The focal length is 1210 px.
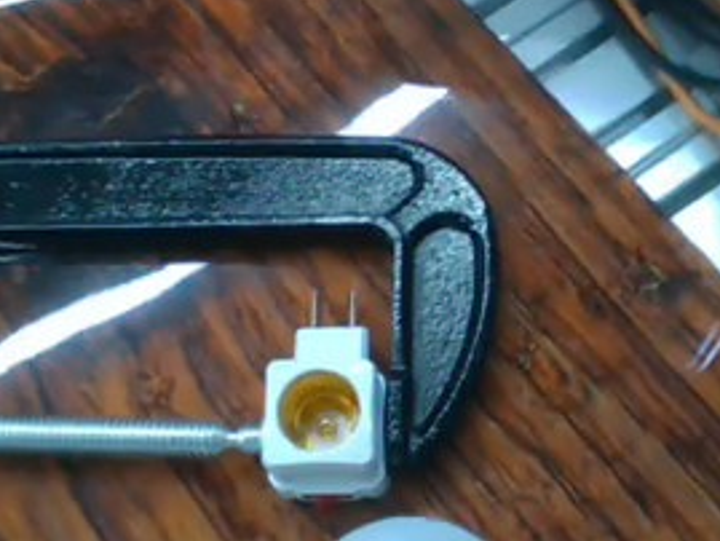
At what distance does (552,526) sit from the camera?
44.0 cm

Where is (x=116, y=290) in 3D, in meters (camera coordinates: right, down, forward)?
(-0.097, 0.008, 0.491)

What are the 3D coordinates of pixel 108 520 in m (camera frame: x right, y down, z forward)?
(-0.094, 0.094, 0.458)

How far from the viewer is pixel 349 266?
19.09 inches

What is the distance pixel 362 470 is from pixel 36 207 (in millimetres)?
179

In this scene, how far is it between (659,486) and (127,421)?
19.9 cm

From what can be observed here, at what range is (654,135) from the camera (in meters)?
0.49

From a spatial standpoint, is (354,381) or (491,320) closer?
(354,381)

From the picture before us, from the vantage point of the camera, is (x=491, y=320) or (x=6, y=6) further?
(x=6, y=6)

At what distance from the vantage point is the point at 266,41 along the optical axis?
52.6 centimetres

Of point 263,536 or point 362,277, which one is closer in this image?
point 263,536

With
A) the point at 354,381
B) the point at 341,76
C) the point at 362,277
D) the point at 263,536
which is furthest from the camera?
the point at 341,76

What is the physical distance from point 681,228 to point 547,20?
11.1 centimetres

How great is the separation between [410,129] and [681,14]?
0.404 feet

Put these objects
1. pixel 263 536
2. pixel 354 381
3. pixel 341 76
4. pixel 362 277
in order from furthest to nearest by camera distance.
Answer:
pixel 341 76
pixel 362 277
pixel 263 536
pixel 354 381

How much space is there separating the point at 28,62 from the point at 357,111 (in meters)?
0.14

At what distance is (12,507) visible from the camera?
465 mm

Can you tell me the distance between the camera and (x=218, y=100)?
51.8 centimetres

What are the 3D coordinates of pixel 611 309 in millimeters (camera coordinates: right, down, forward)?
(98, 15, 467)

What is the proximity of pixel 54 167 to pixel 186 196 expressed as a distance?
0.06 metres

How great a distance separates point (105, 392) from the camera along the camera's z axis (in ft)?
1.56

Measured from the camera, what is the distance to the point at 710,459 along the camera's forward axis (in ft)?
1.45

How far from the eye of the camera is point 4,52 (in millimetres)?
536
